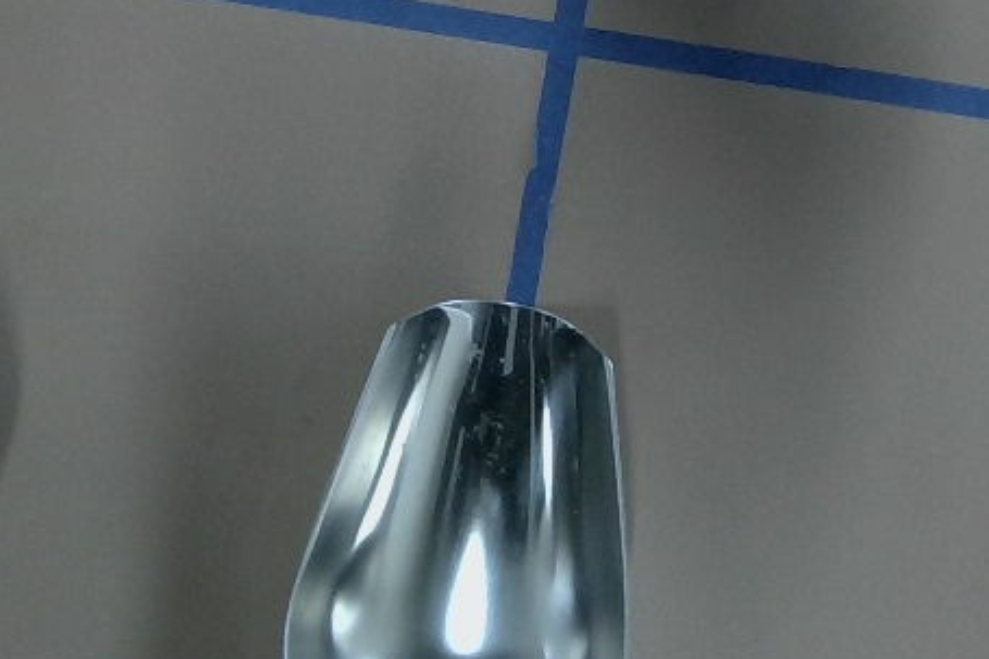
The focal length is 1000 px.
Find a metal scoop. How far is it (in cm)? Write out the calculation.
Location: (455, 638)
Edges: (309, 545), (622, 545)
Apparent span = 622 - 309 = 313 px
Real span ≈ 9.5 cm
Distance = focal length · real span / apparent span = 1000 · 9.5 / 313 = 30.4 cm
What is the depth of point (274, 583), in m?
0.330
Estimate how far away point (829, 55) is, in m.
0.330
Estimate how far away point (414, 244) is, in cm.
33.3
